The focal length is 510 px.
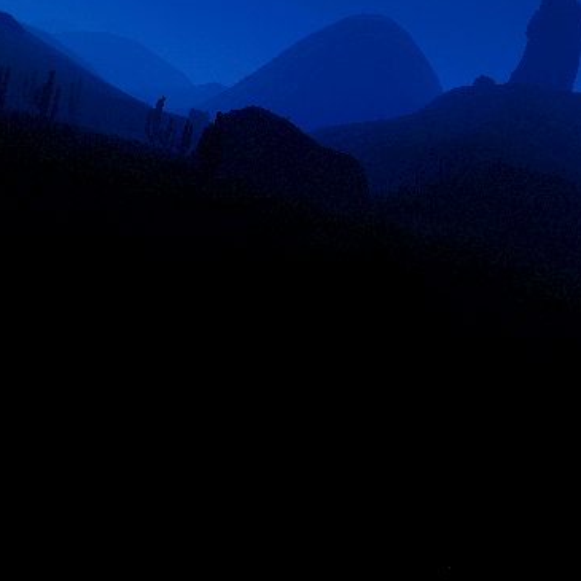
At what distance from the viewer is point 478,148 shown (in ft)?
150

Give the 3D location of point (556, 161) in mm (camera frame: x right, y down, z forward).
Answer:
(27913, -13595, 49601)

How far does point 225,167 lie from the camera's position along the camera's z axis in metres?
32.4

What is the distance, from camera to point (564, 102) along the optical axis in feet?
234

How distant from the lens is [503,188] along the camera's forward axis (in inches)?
1292

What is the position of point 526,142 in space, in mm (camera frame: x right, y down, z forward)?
(26455, -16730, 53498)

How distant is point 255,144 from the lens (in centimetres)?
3234

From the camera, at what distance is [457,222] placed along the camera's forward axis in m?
29.5

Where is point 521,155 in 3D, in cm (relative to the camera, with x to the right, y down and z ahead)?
(2321, -1369, 4806)

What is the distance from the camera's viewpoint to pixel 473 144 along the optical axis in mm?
47199

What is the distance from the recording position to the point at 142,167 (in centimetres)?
2012

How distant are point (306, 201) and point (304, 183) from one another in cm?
763

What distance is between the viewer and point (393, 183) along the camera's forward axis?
163ft

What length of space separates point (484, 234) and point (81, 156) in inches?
801

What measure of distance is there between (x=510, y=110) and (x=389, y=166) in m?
25.1
